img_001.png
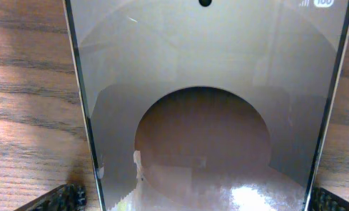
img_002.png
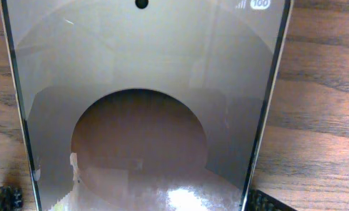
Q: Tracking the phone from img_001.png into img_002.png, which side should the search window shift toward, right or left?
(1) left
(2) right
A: 1
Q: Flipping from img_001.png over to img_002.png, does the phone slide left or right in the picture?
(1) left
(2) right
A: 1
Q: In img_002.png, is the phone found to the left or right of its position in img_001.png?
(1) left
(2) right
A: 1
